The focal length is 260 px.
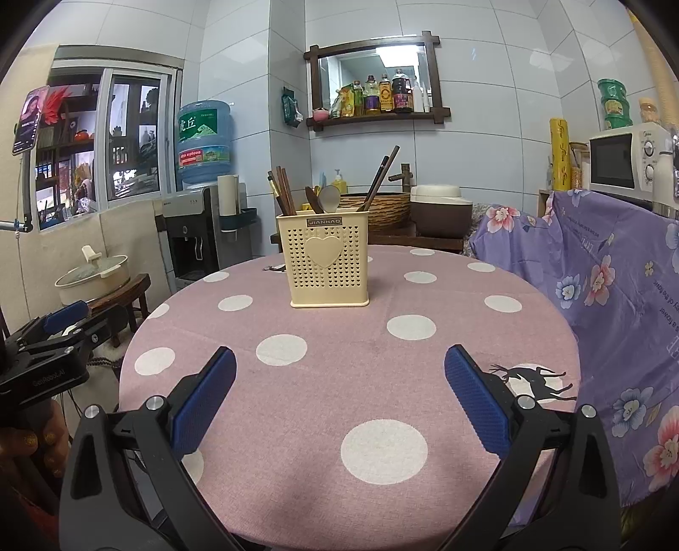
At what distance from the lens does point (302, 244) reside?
40.3 centimetres

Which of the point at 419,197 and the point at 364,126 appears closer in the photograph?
the point at 419,197

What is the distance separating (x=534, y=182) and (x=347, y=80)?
117.8 cm

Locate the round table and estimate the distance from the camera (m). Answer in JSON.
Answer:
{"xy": [340, 373], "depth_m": 0.280}

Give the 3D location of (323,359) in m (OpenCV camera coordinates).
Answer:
(-0.021, 0.105, 0.306)

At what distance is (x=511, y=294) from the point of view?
1.384ft

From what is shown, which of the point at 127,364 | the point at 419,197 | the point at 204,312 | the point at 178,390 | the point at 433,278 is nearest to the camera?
the point at 178,390

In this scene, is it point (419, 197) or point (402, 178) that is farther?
point (402, 178)

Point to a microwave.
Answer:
(624, 159)

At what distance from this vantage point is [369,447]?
0.18 m

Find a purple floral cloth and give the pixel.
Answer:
(615, 297)

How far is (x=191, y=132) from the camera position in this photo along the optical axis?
2.878 ft

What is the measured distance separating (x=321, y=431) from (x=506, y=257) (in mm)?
828

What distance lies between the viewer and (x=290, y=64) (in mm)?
1061

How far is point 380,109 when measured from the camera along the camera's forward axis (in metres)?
1.13

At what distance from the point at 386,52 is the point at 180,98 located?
3.815ft

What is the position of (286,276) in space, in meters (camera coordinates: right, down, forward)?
(-0.125, 0.008, 0.598)

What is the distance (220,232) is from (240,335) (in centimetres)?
80.6

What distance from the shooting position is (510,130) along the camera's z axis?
3.268ft

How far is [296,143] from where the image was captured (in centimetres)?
124.4

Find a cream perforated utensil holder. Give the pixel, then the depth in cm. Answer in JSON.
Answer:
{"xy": [328, 259], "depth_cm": 40.9}
